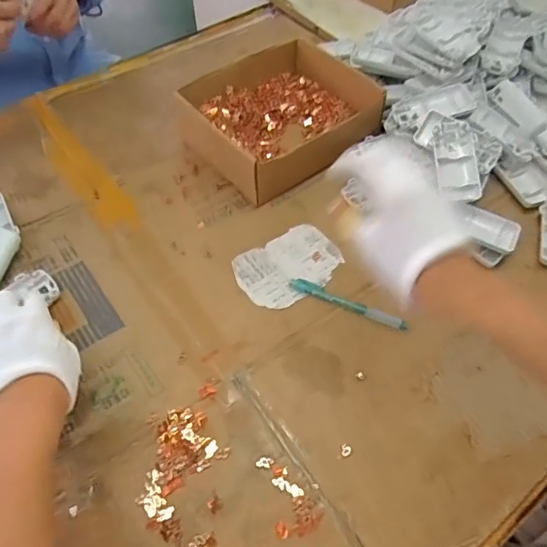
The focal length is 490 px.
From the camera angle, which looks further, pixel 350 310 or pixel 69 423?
pixel 350 310

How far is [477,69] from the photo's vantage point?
2.154 feet

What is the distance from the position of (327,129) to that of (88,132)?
318 mm

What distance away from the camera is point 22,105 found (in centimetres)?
69.1

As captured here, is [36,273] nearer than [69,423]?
No

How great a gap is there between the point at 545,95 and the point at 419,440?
1.742ft

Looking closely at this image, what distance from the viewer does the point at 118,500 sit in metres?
0.40

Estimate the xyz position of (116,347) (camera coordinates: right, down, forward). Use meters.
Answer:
(-0.153, 0.072, 0.480)

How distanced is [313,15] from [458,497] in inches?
28.76

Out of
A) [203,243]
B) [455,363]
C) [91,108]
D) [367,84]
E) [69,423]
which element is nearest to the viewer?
[69,423]

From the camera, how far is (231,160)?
1.883 feet

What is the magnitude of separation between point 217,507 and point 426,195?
30.0 centimetres

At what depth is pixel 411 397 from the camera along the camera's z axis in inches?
17.93

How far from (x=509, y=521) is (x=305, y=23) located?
0.74 metres

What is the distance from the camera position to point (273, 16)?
82.4 cm

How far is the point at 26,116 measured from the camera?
26.66 inches

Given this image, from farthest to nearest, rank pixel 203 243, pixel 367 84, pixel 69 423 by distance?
1. pixel 367 84
2. pixel 203 243
3. pixel 69 423

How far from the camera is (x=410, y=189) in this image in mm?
374

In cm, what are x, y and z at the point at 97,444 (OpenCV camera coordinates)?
(-15.3, 14.9, 42.8)

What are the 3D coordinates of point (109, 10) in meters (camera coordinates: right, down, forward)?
(-0.809, -1.299, 2.428)

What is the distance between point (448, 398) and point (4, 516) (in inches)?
14.40

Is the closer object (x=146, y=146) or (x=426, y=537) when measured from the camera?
(x=426, y=537)

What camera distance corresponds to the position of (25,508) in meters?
0.30
